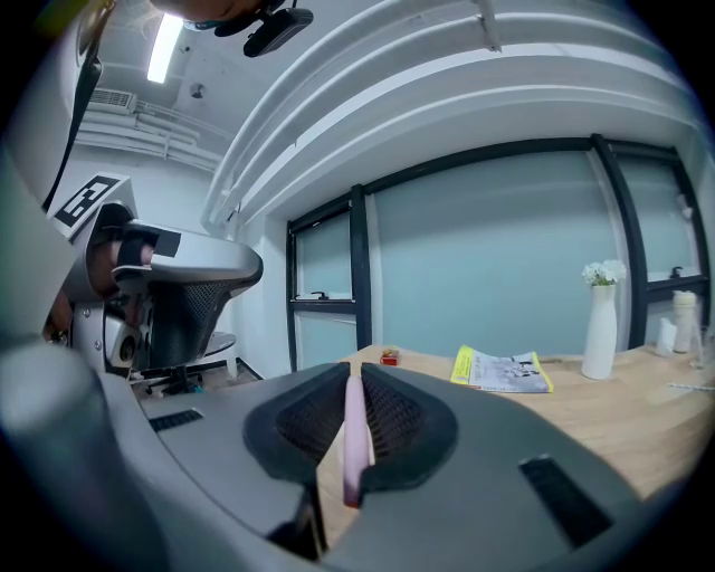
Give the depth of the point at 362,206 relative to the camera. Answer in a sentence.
The distance from the camera to the point at 362,206 is 1099 millimetres.
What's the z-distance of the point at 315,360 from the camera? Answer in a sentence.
Relative to the camera, the point at 315,360 sits at a depth of 1426 millimetres.
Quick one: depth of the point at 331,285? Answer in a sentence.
From the viewpoint of this photo, the point at 331,285 is 1330 millimetres away.
